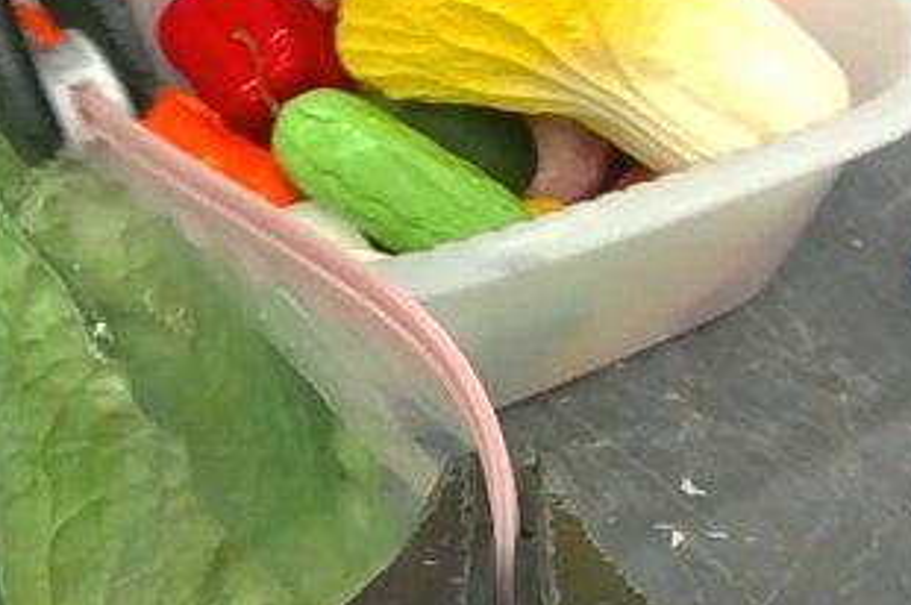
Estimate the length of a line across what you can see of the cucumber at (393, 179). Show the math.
True size ≈ 4.1 cm
Edge pixels: (362, 230), (422, 133)
Size in the image = √((422 − 362)² + (230 − 133)²) = 114 px
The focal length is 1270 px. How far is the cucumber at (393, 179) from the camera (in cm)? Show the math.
Depth = focal length × true size ÷ size in the image = 1270 × 4.1 ÷ 114 = 45.7 cm
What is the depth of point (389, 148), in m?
0.451
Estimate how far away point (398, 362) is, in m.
0.146
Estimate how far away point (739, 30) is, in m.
0.471
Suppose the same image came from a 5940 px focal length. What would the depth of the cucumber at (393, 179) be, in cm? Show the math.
Depth = focal length × true size ÷ size in the image = 5940 × 4.1 ÷ 114 = 213.6 cm
